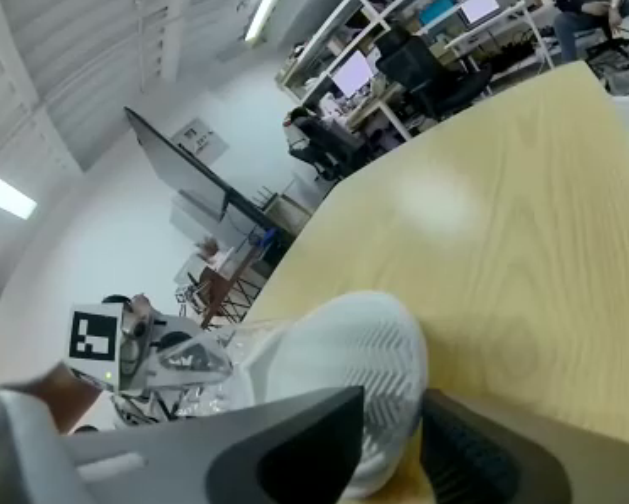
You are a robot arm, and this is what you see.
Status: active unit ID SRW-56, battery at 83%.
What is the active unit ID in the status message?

The active unit ID is SRW-56.

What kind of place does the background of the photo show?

It shows an indoor office or lab workspace with desks, chairs and monitors.

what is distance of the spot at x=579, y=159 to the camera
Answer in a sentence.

The spot at x=579, y=159 lies at roughly 0.4 ft from the camera.

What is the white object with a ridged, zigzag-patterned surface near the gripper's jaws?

A white shoe, sole showing

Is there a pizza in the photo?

No

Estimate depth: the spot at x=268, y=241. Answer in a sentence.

The spot at x=268, y=241 sits 5.9 ft from the camera.

